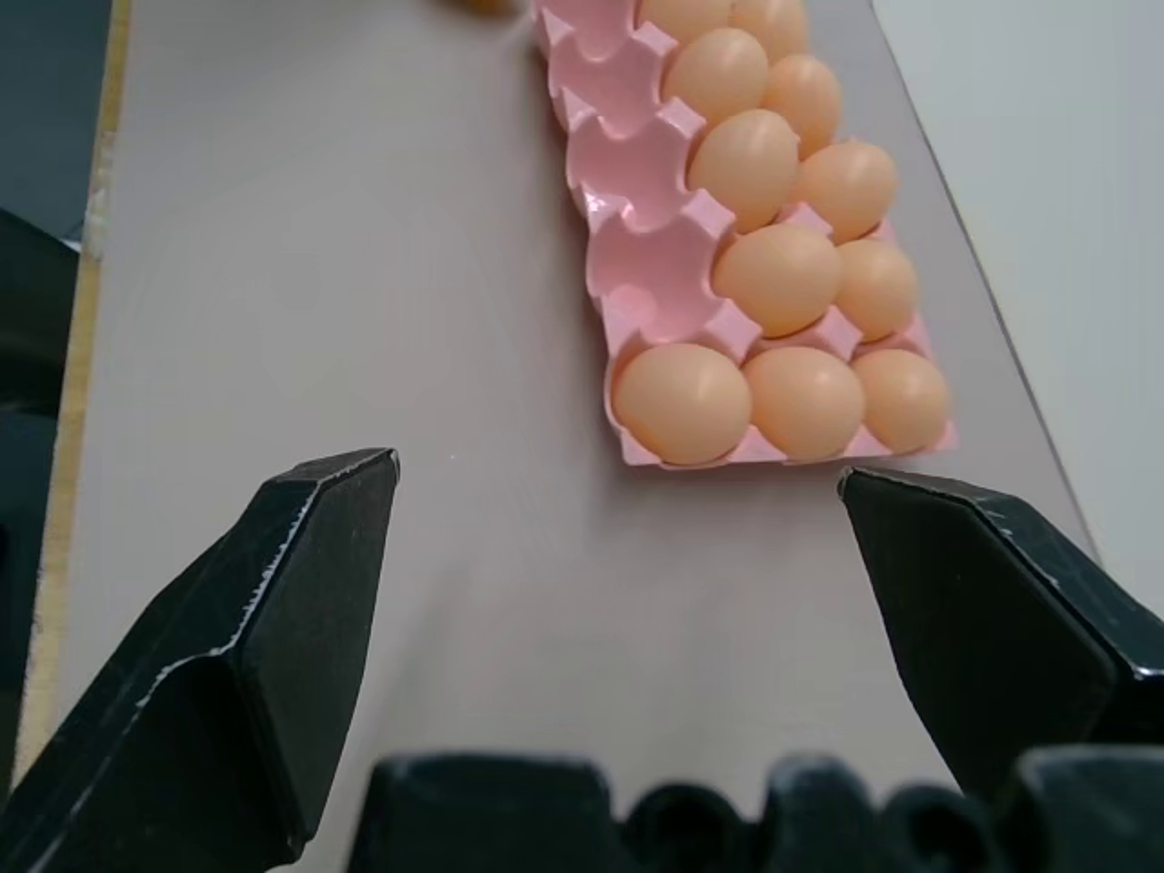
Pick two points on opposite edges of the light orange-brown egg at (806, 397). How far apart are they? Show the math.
True span: about 3.7 cm
Edge pixels: (797, 348), (818, 459)
Span in the image = sqrt((818 - 797)^2 + (459 - 348)^2) = 113 px
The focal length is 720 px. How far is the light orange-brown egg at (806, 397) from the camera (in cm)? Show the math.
Depth = focal length * true span / span in the image = 720 * 3.7 / 113 = 23.6 cm
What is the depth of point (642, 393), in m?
0.215
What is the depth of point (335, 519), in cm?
7.6
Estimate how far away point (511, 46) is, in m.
0.307
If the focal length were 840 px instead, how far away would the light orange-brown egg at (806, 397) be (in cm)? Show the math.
Depth = focal length * true span / span in the image = 840 * 3.7 / 113 = 27.5 cm
